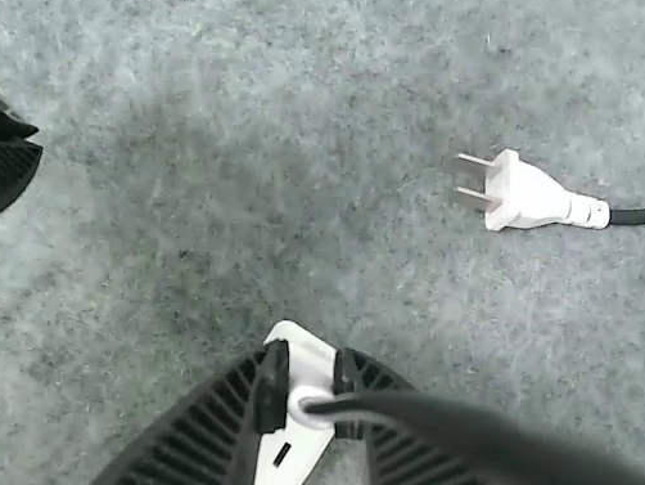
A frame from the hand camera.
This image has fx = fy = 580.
1. Is the table at (310, 115) in excess of 48 cm from the lens?
Options: Yes | No
No
2. Is the corded white socket at (278, 468) in excess of 7 cm from the lens?
Options: Yes | No
Yes
3. Is the two-prong plug at (522, 194) in excess of 9 cm from the lens?
Options: No | Yes
Yes
4. Is the point at (266, 336) in excess of 30 cm from the lens?
Options: No | Yes
No
5. Is the point at (621, 27) in excess of 10 cm from the lens?
Options: No | Yes
Yes
